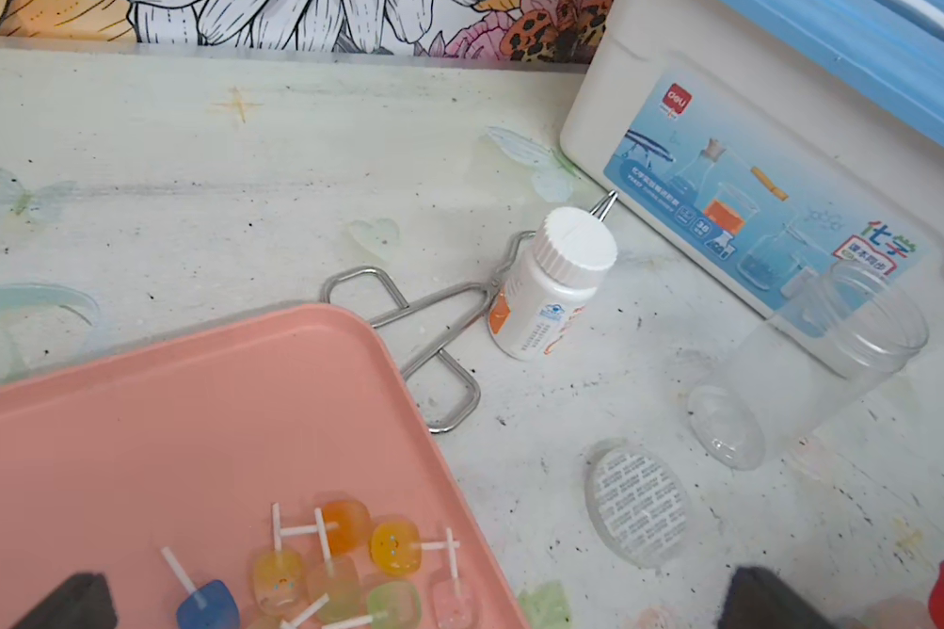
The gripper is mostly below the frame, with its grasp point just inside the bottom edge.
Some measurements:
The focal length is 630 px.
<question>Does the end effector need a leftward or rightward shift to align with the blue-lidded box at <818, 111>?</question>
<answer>right</answer>
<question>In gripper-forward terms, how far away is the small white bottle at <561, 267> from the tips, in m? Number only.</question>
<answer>0.227</answer>
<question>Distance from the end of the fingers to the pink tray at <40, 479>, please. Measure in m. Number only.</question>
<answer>0.237</answer>
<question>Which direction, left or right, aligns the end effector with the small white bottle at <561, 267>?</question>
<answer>right</answer>
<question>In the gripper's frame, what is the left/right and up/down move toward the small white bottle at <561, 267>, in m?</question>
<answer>right 0.070, down 0.067</answer>
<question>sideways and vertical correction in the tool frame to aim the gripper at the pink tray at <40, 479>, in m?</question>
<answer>left 0.161, down 0.111</answer>
